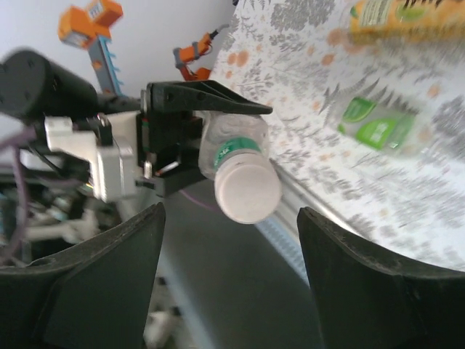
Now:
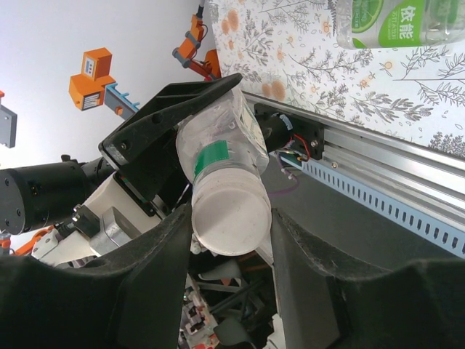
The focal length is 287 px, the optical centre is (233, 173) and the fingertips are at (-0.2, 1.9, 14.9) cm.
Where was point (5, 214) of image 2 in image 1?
[5, 89]
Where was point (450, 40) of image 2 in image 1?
[392, 156]
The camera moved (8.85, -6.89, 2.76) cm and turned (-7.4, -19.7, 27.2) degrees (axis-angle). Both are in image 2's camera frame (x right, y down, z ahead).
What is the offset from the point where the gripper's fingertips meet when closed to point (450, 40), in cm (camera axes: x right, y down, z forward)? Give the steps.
Same point in image 1: (392, 156)
Lens distortion: small
With the camera's turn undone = (392, 156) rotated by (7.4, 19.7, -27.2) degrees = (517, -17)
Parallax in x = 517 - 450 = 67 px
Pixels from centre = 517 - 233 = 284 px
Depth = (focal length * move right - pixels from centre * move ahead) / parallax = (287 * 8.85 - 284 * 2.76) / 67 = (2539.95 - 783.84) / 67 = 1756.11 / 67 = 26.2 cm
Right of the camera ≈ 20.0 cm
Down from the camera ≈ -12.3 cm
Offset = (right, down, depth) - fingertips = (20.0, -12.3, 26.2) - (-0.2, 1.9, 14.9) = (20.2, -14.2, 11.3) cm
Would the fingertips close on that exact spot? no
